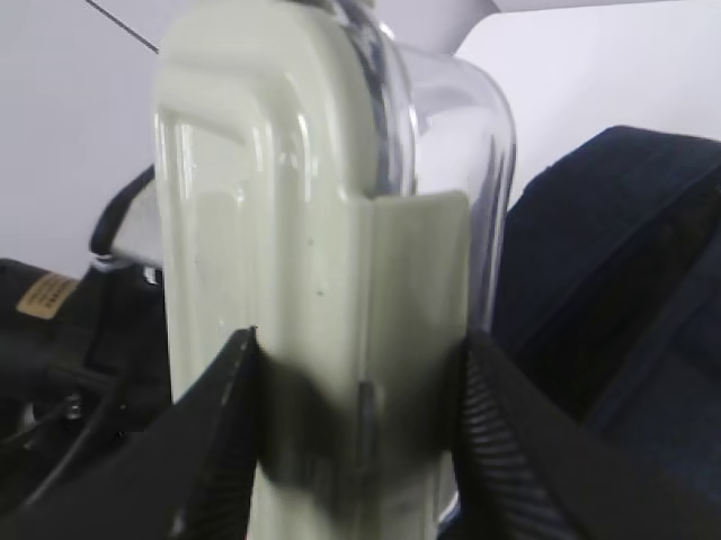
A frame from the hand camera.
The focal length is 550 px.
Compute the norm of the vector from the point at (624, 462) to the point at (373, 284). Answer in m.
From the point at (624, 462) to the point at (373, 284) it is 0.041m.
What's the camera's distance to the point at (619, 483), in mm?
The camera sees the point at (619, 483) at a depth of 66mm.
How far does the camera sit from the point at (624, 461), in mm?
The point at (624, 461) is at a depth of 72mm.
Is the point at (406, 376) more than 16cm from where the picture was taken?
no
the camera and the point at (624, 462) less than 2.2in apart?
no
